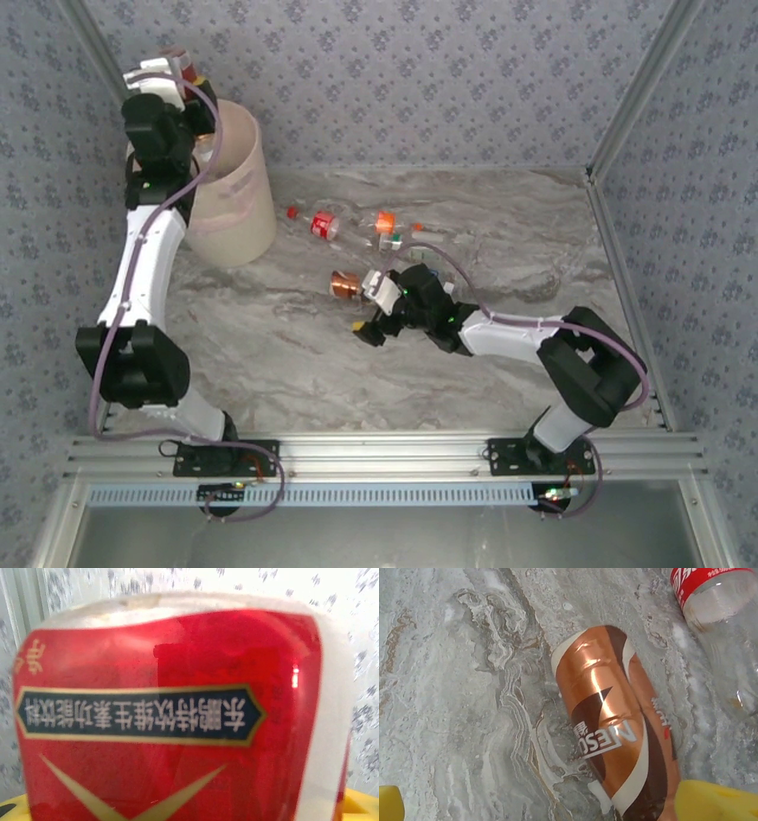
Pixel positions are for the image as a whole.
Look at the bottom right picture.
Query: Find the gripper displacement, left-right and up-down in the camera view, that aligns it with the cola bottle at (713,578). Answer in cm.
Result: 15.3 to the right and 5.9 up
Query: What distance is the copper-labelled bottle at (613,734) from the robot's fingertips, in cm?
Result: 7.3
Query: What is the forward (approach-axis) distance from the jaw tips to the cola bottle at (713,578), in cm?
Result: 18.6
